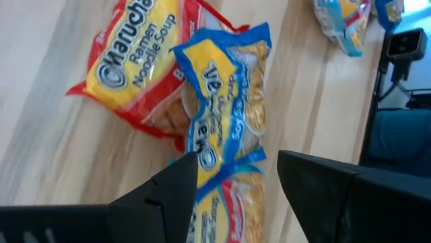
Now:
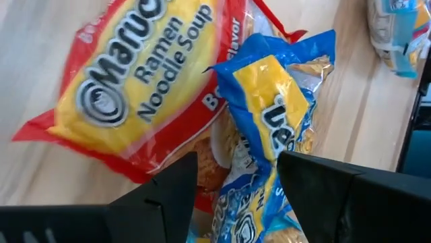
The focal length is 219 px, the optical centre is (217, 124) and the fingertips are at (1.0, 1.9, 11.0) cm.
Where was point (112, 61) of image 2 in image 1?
[115, 52]
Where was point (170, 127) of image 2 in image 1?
[153, 91]
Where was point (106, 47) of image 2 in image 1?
[111, 44]
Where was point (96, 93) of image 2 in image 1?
[107, 70]
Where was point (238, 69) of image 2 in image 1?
[186, 48]
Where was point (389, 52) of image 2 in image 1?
[336, 37]
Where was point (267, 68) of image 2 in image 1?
[205, 47]
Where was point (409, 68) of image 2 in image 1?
[354, 49]
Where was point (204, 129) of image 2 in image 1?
[176, 92]
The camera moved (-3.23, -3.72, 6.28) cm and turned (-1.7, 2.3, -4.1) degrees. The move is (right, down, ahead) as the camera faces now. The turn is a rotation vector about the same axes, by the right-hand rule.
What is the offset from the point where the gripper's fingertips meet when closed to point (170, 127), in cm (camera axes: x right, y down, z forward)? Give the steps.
Same point in image 1: (153, 91)
Lens distortion: small
With the camera's turn undone = (153, 91) rotated by (1.7, -2.3, 4.1) degrees = (146, 79)
Disparity in y = 79 - 127 = -48 px
Pixels from centre = 79 - 124 = -45 px
Depth = (focal length · move down - pixels from centre · move ahead) / disparity = (219 · (-3.72) - (-45) · 6.28) / (-48) = (-814.68 - (-282.6)) / (-48) = -532.08 / (-48) = 11.1 cm
Right of the camera = (x - centre x) · depth / focal length = (170 - 217) · 11.1 / 219 = -2.4 cm
Down from the camera = (y - centre y) · depth / focal length = (127 - 124) · 11.1 / 219 = 0.2 cm
From the fingertips = (right, down, depth) - fingertips = (-2.4, 0.2, 11.1) - (1.0, 1.9, 11.0) = (-3.4, -1.7, 0.1) cm
Between the fingers? maybe
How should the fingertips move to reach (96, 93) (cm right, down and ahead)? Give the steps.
Same point in image 1: (107, 70)
Lens distortion: small
With the camera's turn undone = (107, 70) rotated by (1.7, -2.3, 4.1) degrees = (99, 54)
Disparity in y = 54 - 93 = -39 px
Pixels from centre = 54 - 124 = -70 px
Depth = (focal length · move down - pixels from centre · move ahead) / disparity = (219 · (-3.72) - (-70) · 6.28) / (-39) = (-814.68 - (-439.6)) / (-39) = -375.08 / (-39) = 9.6 cm
Right of the camera = (x - centre x) · depth / focal length = (96 - 217) · 9.6 / 219 = -5.3 cm
Down from the camera = (y - centre y) · depth / focal length = (93 - 124) · 9.6 / 219 = -1.4 cm
From the fingertips = (right, down, depth) - fingertips = (-5.3, -1.4, 9.6) - (1.0, 1.9, 11.0) = (-6.3, -3.3, -1.4) cm
Between the fingers? no
